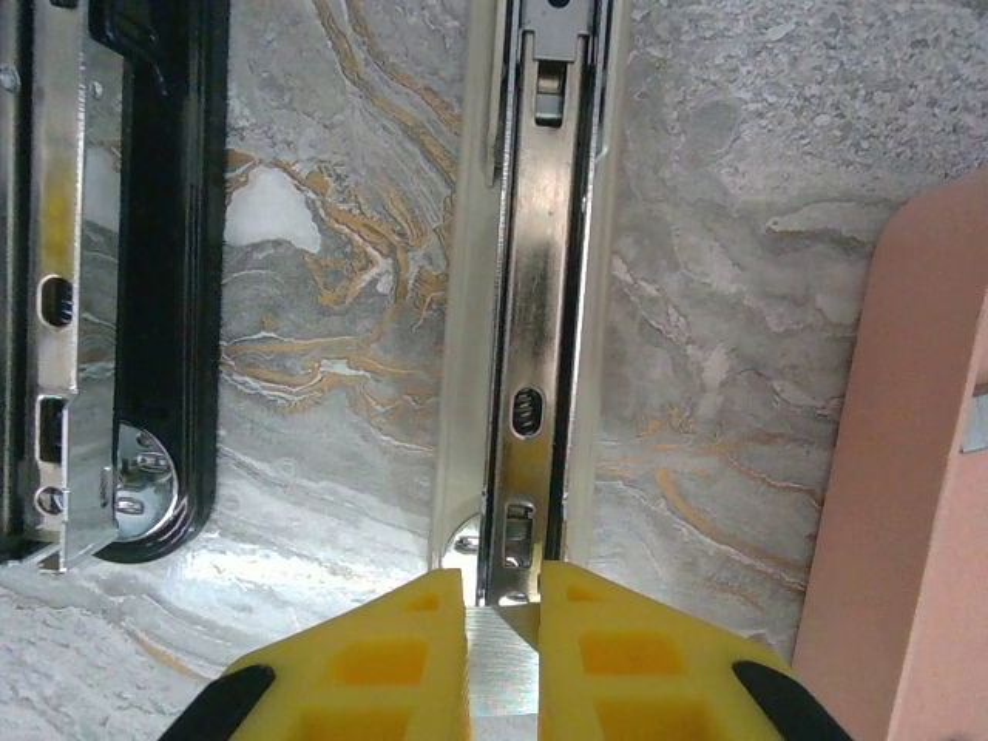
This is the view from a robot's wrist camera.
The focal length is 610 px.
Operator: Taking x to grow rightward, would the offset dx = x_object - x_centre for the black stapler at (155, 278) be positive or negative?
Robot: negative
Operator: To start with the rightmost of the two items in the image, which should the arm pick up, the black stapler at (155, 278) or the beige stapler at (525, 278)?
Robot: the beige stapler
